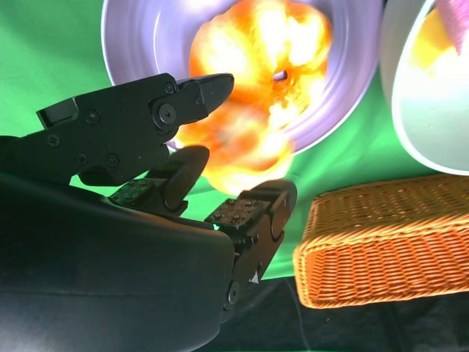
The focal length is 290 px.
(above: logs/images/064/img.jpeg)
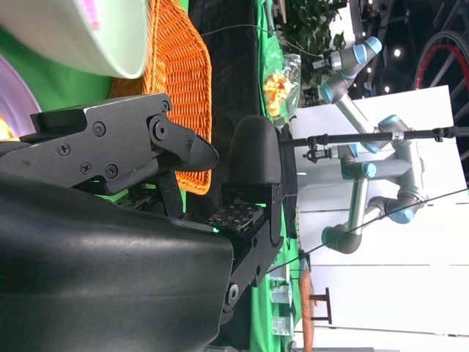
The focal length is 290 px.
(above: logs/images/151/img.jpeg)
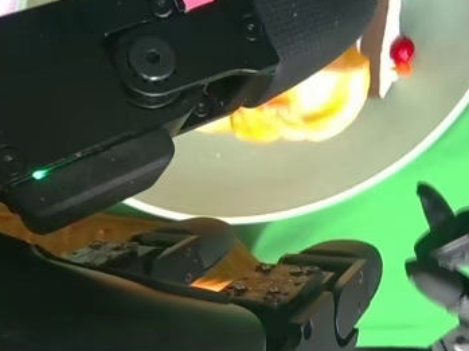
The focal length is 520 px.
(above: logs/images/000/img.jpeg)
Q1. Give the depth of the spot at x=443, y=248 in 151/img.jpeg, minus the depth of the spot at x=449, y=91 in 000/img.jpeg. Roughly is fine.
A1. 133cm.

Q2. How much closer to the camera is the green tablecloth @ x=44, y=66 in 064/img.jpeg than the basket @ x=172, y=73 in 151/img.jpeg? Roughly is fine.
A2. 32cm.

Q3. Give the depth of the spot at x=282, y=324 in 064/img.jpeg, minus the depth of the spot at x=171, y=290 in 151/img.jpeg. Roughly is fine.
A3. 68cm.

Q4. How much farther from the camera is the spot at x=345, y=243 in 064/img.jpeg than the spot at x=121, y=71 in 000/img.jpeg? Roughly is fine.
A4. 20cm.

